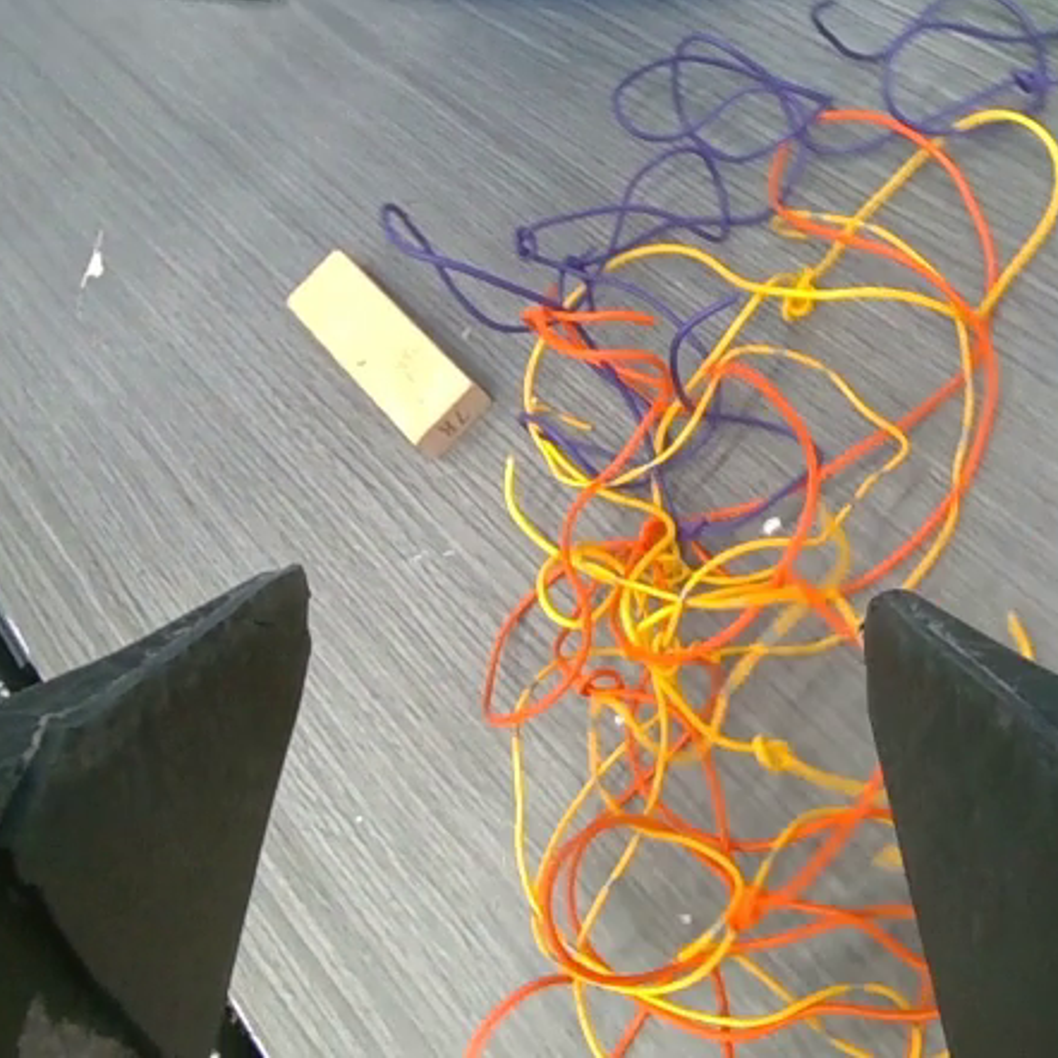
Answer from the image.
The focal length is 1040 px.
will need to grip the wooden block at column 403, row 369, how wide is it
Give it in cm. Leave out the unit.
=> 2.4
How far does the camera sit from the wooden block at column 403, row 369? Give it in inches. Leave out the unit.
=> 11.9
